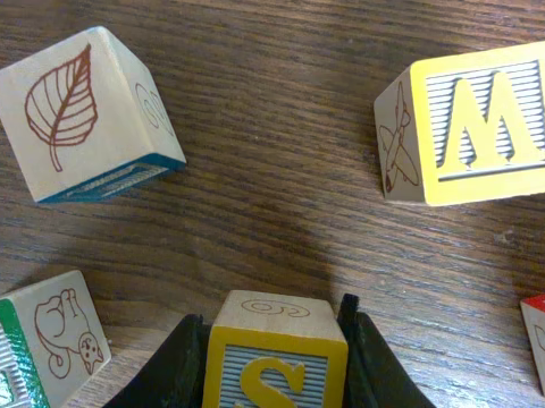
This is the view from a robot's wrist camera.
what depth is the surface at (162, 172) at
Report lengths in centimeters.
10.9 cm

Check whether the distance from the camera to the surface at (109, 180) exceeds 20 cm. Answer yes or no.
no

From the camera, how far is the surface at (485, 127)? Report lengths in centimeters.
8.1 cm

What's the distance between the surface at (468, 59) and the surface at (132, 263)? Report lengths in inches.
4.1 in

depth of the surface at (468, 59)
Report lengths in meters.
0.080 m

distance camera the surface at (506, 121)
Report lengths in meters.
0.081 m

